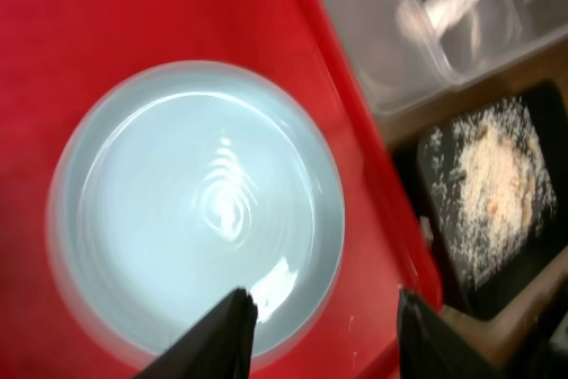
Is the plate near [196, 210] within a radius of 12 centimeters around the gripper fingertips?

No

